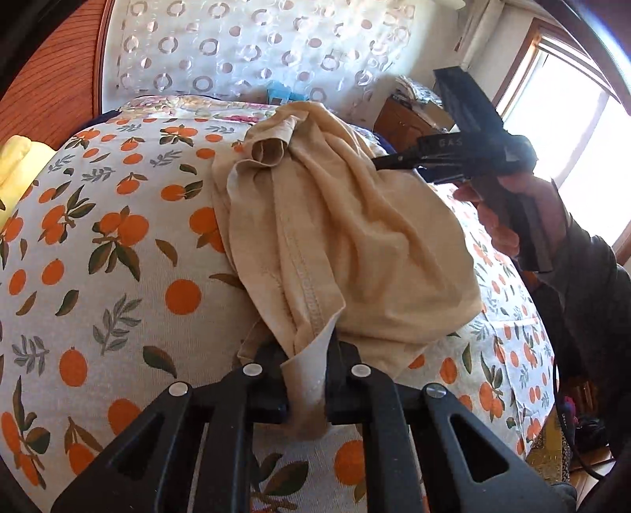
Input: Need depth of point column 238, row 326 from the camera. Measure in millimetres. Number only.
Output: 125
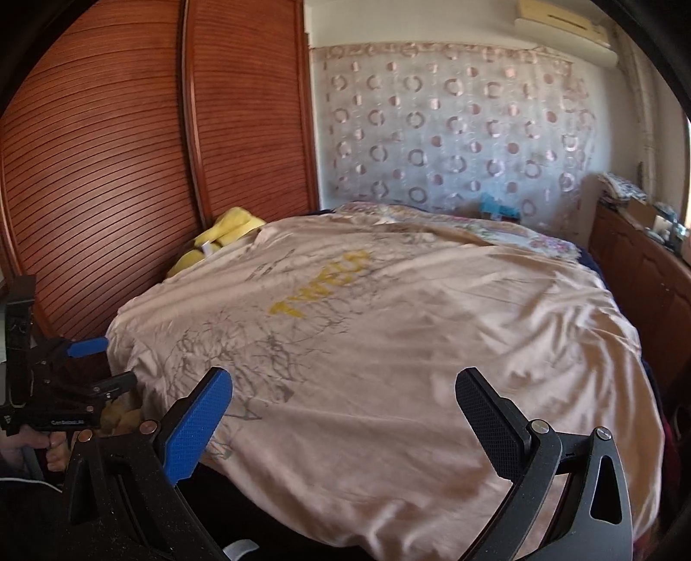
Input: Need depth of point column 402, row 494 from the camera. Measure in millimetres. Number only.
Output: 142
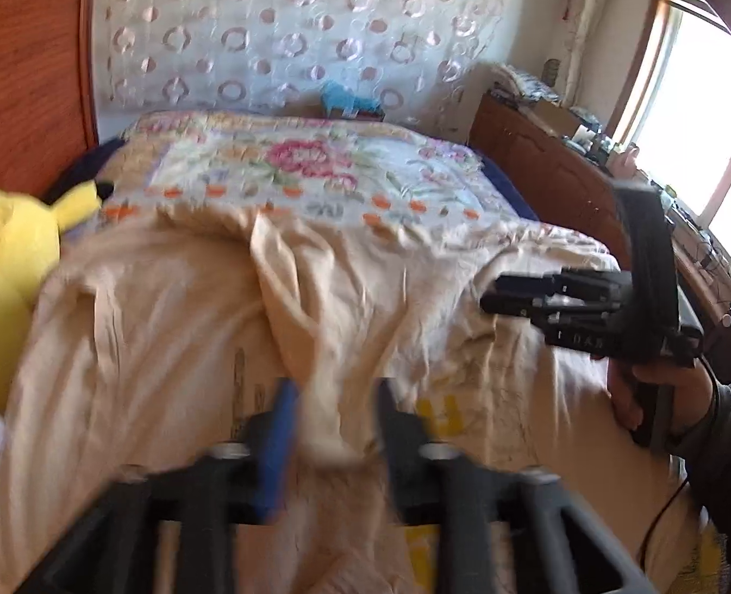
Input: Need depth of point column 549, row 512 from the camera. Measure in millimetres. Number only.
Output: 53
